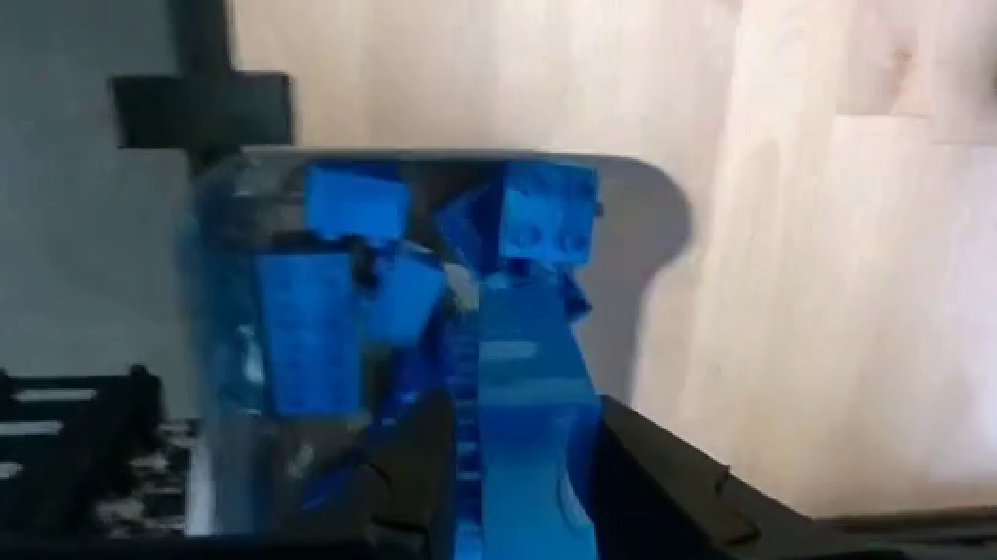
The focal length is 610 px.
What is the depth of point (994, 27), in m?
0.239
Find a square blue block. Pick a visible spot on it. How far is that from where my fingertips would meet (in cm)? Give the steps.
Where the fingertips would meet: at (536, 412), depth ≈ 10.9 cm
Square blue block: at (356, 199), depth ≈ 19.5 cm
Forward = object depth - fingertip depth = 19.5 - 10.9 = 8.6 cm
Right of the fingertips ≈ -4.9 cm
Down from the fingertips ≈ -5.3 cm
Total distance = √(forward² + right² + down²) = √(8.6² + (-4.9)² + (-5.3)²) = 11.2 cm
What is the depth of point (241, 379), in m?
0.232
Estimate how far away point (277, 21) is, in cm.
20.5
